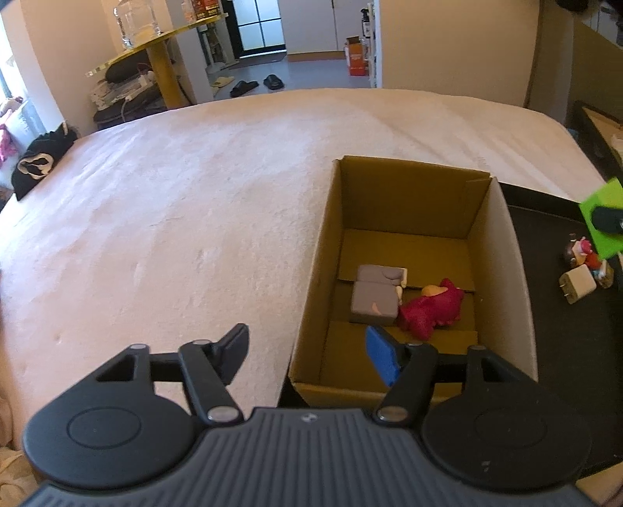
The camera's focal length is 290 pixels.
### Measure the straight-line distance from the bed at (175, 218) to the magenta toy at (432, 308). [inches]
The bed at (175, 218) and the magenta toy at (432, 308) sit about 13.7 inches from each other.

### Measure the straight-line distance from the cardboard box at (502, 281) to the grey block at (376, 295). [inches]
The cardboard box at (502, 281) and the grey block at (376, 295) sit about 4.1 inches from each other.

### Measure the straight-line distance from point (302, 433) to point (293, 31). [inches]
Point (302, 433) and point (293, 31) sit about 113.3 inches from each other.

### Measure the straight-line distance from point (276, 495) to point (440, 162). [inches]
Point (276, 495) and point (440, 162) sit about 18.1 inches from each other.

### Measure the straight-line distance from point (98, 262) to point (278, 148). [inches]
Point (98, 262) and point (278, 148) sit about 13.7 inches from each other.

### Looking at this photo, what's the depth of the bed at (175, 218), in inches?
The bed at (175, 218) appears at a camera distance of 15.1 inches.

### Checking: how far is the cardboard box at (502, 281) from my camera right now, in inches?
The cardboard box at (502, 281) appears at a camera distance of 7.4 inches.

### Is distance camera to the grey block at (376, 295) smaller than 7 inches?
No.

